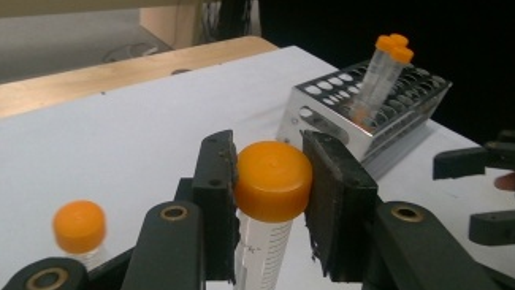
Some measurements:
- Always grabbing the rightmost remaining item in view, which of the orange-capped tube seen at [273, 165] or the orange cap seen at [80, 214] gets picked second? Return JSON.
- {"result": "the orange cap"}
- If a line-scan sensor read this frame column by column starting from the right edge, which would it capture first, the orange-capped tube or the orange cap seen at [80, 214]? Return JSON.
- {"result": "the orange-capped tube"}
- If a depth map placed the orange-capped tube at the distance where the orange cap seen at [80, 214] really is, would the mapped distance for the orange-capped tube be too high or too low? Return JSON.
- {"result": "too high"}
